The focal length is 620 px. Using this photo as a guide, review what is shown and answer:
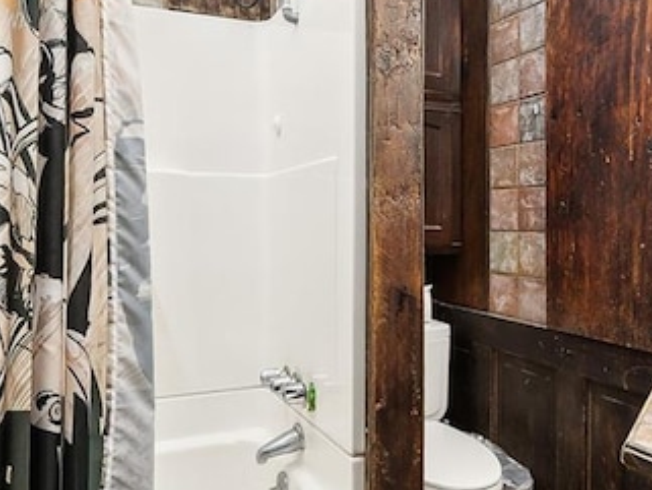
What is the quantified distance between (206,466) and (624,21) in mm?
1936

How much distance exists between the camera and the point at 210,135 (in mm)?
2256

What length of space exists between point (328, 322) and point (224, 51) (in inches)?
44.8

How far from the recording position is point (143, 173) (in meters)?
1.10

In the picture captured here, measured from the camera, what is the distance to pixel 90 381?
103cm

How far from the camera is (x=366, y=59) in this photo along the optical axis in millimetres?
1541

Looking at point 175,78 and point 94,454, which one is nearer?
point 94,454

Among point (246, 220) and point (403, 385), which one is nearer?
point (403, 385)

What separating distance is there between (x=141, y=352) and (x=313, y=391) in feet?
2.68

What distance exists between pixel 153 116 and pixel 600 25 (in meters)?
1.50

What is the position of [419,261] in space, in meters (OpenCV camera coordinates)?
(0.24, 0.04, 1.60)

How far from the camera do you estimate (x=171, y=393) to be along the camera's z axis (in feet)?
7.18

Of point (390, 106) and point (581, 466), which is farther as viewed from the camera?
point (581, 466)

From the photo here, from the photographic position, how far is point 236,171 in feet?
7.50

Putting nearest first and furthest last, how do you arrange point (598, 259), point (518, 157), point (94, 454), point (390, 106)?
1. point (94, 454)
2. point (390, 106)
3. point (598, 259)
4. point (518, 157)

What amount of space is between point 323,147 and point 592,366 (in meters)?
1.10

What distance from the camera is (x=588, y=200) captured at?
2.00 metres

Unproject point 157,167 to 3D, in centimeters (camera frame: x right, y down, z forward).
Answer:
(-59, -27, 218)

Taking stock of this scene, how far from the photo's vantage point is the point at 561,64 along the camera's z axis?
2093mm

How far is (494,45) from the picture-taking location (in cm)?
250

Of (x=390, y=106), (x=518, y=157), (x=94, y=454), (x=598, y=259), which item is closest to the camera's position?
(x=94, y=454)

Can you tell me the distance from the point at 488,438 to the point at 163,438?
4.18 feet

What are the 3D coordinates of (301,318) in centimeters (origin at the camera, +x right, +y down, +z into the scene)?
(-8, 23, 193)
